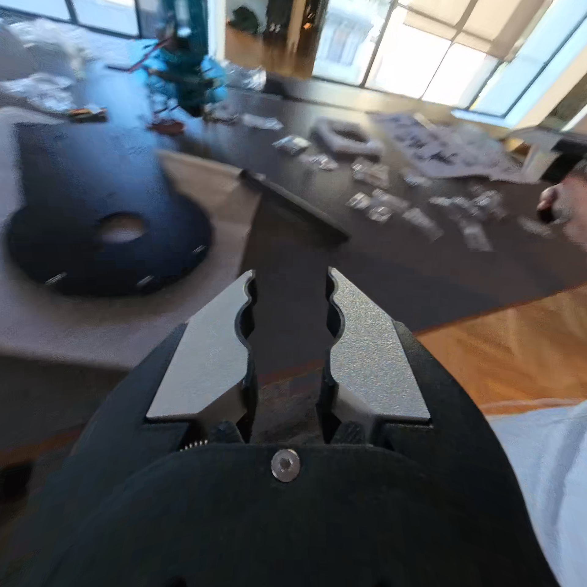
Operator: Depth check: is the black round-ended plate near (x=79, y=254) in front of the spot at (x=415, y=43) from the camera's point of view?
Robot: yes
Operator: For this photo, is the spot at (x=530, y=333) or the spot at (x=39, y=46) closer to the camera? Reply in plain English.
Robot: The spot at (x=39, y=46) sits closer.
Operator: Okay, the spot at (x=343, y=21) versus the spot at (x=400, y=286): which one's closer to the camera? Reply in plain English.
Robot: Looks like the spot at (x=400, y=286).
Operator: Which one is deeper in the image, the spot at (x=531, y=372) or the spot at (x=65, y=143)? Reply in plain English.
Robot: The spot at (x=531, y=372), by depth.
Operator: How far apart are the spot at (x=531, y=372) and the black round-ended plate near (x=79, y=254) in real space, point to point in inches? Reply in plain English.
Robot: Just about 93.6 inches.
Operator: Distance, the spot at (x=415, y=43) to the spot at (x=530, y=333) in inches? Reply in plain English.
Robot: About 159.6 inches apart.
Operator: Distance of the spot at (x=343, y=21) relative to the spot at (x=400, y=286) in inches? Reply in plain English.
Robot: My estimate is 167.4 inches.
